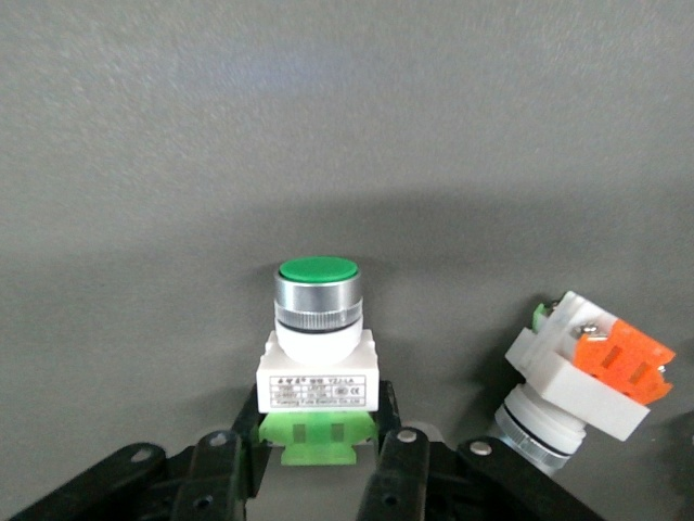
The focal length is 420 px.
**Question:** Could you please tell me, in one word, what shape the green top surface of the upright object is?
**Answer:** Round

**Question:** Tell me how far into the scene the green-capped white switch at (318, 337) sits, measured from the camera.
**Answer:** 0.127 m, roughly.

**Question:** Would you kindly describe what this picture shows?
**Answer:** Two white push-button-like electrical parts, one upright between black gripper fingers with a green top and one tilted to the right with an orange piece, rest on a plain grey surface.

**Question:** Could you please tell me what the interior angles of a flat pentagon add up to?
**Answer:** 540 degrees

